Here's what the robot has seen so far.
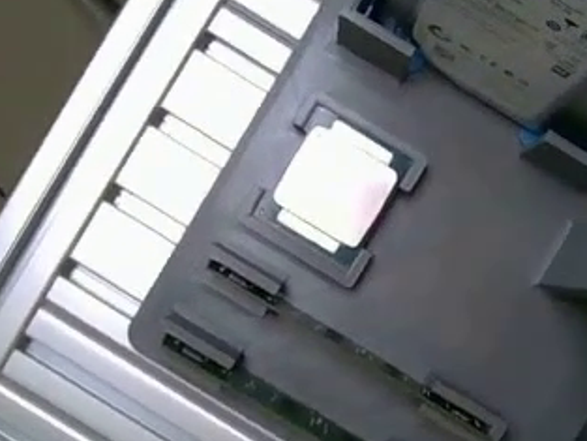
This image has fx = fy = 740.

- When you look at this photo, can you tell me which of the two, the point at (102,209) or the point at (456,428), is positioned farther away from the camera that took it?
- the point at (102,209)
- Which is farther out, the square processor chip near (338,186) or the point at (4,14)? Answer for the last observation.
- the point at (4,14)
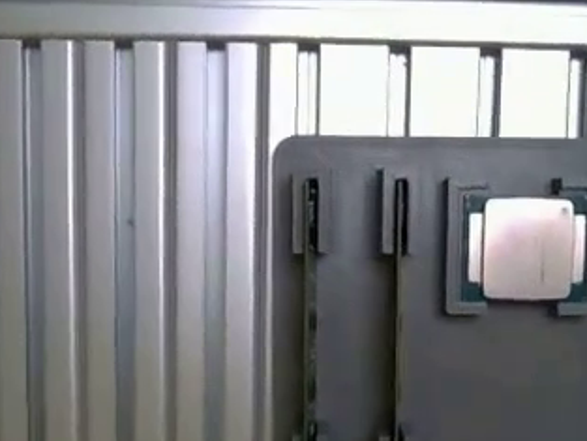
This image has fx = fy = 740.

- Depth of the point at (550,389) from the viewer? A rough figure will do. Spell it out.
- thirty-two centimetres
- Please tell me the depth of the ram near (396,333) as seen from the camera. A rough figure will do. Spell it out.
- thirty-one centimetres
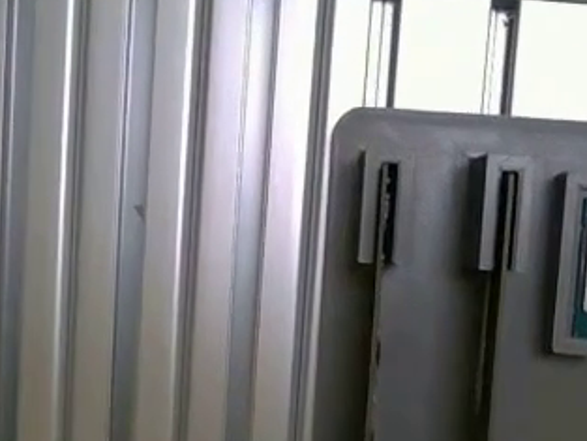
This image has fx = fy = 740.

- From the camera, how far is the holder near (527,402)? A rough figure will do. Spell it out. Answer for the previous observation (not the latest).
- thirty-two centimetres
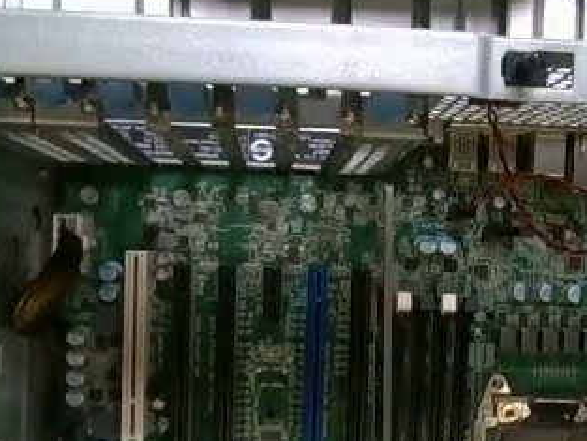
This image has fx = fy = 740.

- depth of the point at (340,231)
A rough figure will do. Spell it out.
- thirty-five centimetres
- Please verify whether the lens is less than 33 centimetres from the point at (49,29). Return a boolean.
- true
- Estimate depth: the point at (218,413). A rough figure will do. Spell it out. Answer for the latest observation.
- thirty-four centimetres
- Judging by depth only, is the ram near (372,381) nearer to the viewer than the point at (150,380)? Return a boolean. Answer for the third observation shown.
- true
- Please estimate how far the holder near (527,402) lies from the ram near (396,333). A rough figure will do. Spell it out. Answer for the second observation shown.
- seven centimetres
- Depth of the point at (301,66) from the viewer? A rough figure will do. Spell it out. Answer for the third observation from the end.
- thirty-three centimetres
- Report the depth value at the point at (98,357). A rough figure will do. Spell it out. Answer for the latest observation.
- thirty-four centimetres
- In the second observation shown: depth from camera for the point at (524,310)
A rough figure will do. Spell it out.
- thirty-two centimetres
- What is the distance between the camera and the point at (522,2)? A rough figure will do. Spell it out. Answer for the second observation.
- thirty-three centimetres
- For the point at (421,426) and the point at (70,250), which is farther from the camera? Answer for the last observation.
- the point at (421,426)
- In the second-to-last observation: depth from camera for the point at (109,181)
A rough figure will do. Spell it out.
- twenty-five centimetres
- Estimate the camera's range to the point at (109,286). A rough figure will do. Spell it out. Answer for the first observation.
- thirty-four centimetres
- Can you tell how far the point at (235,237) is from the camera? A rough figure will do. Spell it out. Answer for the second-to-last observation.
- twenty-five centimetres
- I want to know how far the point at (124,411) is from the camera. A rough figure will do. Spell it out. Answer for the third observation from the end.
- thirty-three centimetres
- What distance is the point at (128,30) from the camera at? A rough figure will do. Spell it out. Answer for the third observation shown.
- twenty-six centimetres
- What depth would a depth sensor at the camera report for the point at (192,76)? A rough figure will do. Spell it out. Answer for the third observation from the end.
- thirty-three centimetres
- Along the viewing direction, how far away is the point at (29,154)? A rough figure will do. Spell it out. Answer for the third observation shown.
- twenty-five centimetres
